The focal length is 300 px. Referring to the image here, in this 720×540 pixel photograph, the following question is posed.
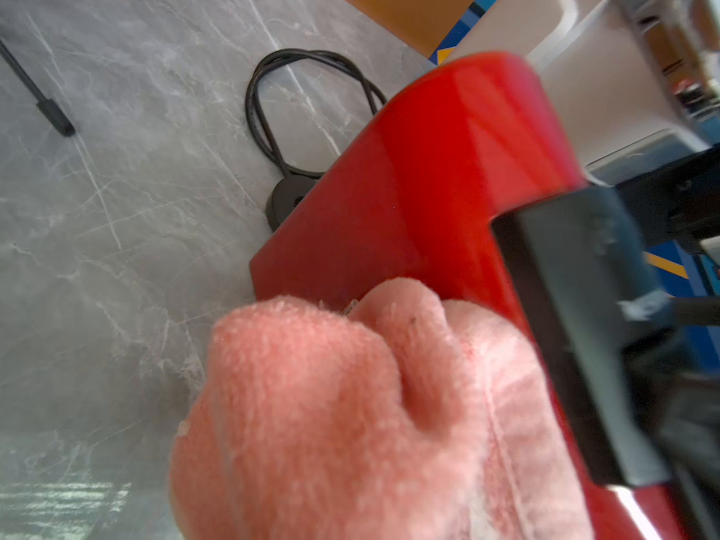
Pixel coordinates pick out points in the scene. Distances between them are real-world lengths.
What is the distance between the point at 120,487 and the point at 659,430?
0.774 ft

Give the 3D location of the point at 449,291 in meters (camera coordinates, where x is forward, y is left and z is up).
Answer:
(0.102, -0.029, -0.006)

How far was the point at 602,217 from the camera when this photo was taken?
0.302 ft

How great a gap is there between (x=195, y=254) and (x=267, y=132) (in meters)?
0.126

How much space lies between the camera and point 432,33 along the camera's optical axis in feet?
1.574

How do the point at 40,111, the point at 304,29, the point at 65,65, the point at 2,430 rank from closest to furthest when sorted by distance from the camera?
the point at 2,430 < the point at 40,111 < the point at 65,65 < the point at 304,29

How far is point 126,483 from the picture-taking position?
16.4 centimetres

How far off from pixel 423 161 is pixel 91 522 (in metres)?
0.235

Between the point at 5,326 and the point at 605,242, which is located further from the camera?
the point at 5,326

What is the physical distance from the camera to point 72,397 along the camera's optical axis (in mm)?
161

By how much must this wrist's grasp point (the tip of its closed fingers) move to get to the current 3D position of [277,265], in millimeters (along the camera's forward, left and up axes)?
(101, 48, 52)

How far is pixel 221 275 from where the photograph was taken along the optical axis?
0.730 feet

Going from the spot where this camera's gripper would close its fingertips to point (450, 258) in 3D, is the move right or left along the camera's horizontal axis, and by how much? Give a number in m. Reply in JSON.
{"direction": "right", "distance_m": 0.036}

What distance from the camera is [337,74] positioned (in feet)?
1.185

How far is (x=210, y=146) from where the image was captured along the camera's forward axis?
0.813 ft

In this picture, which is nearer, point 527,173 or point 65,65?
point 527,173

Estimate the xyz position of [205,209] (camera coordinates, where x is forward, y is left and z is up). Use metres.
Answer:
(0.231, 0.123, 0.045)

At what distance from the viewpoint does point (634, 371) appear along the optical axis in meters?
0.084

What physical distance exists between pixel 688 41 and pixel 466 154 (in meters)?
0.178

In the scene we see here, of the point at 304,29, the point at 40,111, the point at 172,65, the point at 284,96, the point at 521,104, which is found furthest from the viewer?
the point at 304,29

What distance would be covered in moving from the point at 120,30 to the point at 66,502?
318mm

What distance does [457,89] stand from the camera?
0.104 metres

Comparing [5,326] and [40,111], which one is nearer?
[5,326]

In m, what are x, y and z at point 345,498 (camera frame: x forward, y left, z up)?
(0.047, 0.002, -0.033)

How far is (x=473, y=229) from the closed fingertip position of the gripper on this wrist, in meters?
0.074

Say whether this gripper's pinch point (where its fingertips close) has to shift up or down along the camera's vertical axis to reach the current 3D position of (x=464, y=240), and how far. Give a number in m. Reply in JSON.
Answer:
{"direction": "up", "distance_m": 0.058}

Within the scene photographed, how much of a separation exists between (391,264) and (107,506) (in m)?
0.198
